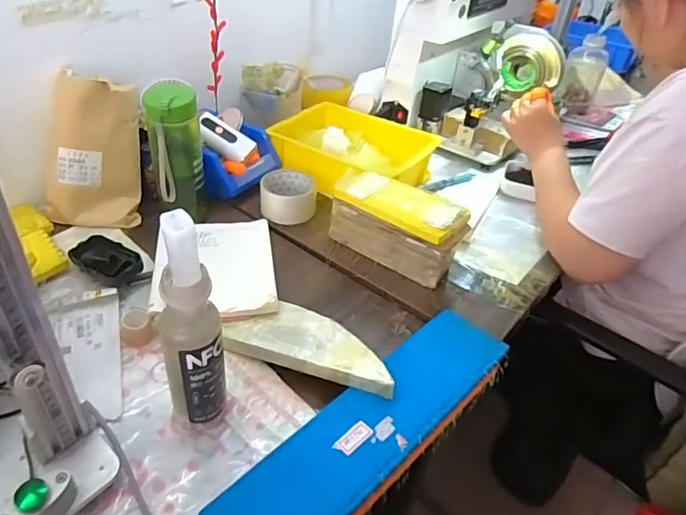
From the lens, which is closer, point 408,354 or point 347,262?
point 408,354

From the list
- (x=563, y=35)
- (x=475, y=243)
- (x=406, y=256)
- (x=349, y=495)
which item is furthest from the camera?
(x=563, y=35)

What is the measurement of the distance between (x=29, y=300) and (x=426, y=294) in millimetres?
448

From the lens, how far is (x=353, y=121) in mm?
879

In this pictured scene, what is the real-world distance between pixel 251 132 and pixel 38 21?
34.0cm

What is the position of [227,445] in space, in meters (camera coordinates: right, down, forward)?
(-0.110, 0.176, 0.469)

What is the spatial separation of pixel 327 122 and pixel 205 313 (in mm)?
568

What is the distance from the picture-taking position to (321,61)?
3.338 feet

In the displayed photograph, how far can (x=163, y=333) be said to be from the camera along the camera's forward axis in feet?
1.31

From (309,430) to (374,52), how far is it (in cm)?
93.1

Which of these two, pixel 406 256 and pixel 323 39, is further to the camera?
pixel 323 39

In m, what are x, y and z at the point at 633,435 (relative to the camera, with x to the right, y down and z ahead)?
(0.400, 0.246, 0.775)

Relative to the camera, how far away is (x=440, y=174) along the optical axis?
86.5 centimetres

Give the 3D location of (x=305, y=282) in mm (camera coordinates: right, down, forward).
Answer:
(-50, 31, 629)

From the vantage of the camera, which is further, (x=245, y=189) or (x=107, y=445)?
(x=245, y=189)

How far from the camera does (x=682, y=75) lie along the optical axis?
0.58 meters

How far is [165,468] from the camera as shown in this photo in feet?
1.46

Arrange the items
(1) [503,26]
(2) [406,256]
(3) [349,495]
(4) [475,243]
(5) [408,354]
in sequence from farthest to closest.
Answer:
(1) [503,26] → (4) [475,243] → (2) [406,256] → (5) [408,354] → (3) [349,495]

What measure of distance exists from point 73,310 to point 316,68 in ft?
2.30

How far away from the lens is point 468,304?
0.63 metres

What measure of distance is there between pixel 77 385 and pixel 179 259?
23.4cm

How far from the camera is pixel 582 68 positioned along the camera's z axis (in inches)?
42.79

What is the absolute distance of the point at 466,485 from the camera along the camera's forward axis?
3.632ft
